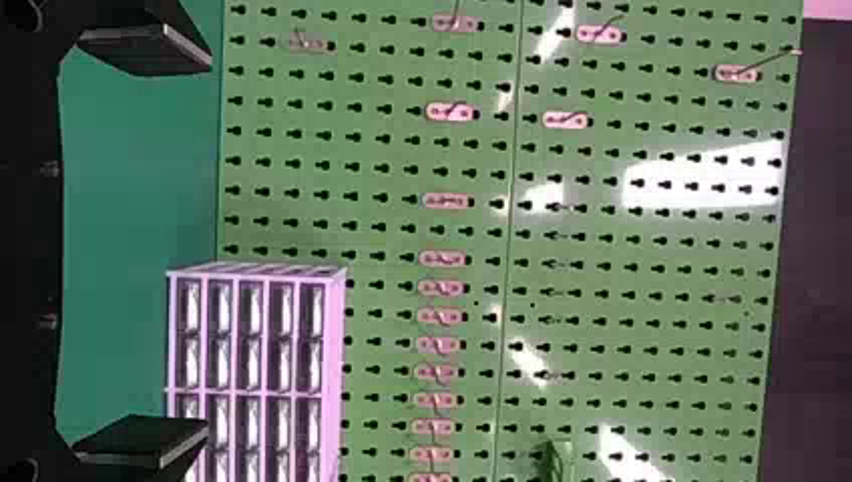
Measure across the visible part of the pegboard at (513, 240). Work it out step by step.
Real span ≈ 98.0 cm
Edge pixels: (220, 240), (776, 240)
Span in pixels = 776 - 220 = 556 px
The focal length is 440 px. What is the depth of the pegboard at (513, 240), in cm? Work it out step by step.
Depth = focal length * real span / span in pixels = 440 * 98.0 / 556 = 77.6 cm
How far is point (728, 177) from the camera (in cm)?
76.2
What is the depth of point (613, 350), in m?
0.772
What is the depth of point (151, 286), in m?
0.551
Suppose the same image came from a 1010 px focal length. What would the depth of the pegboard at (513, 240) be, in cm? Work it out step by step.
Depth = focal length * real span / span in pixels = 1010 * 98.0 / 556 = 178.0 cm
